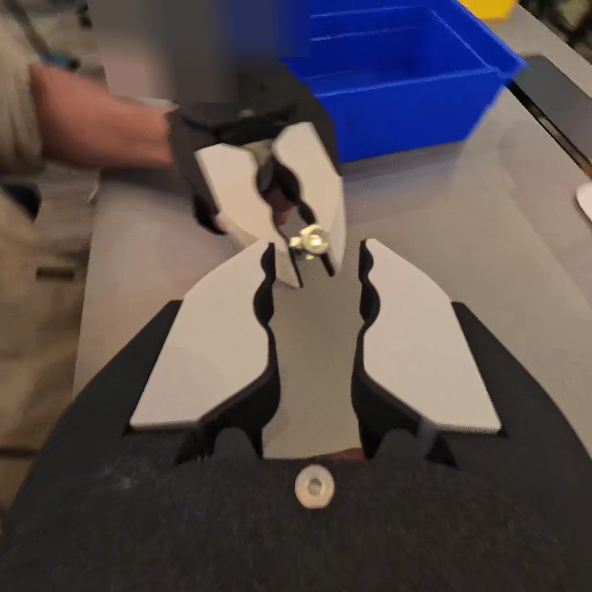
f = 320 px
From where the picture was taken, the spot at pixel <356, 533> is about 4.7 cm away.
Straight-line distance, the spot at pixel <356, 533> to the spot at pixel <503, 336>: 29.2 cm.
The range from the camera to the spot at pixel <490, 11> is 50.7 cm.
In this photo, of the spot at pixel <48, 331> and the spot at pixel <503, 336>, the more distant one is the spot at pixel <48, 331>.
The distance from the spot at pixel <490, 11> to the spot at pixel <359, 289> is 62.3 cm.
